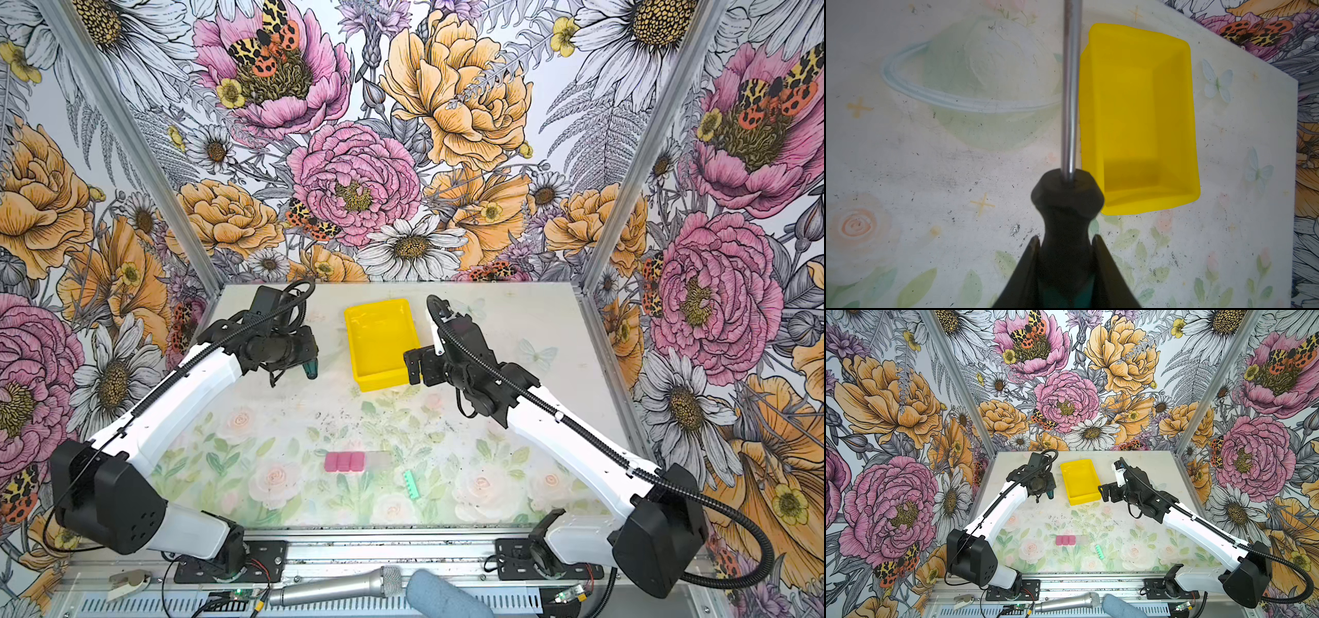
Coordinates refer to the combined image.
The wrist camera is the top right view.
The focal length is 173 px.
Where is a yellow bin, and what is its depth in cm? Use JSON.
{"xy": [1173, 106], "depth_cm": 30.9}
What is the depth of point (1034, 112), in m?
0.277
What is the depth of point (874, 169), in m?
0.213
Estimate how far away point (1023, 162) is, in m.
0.268
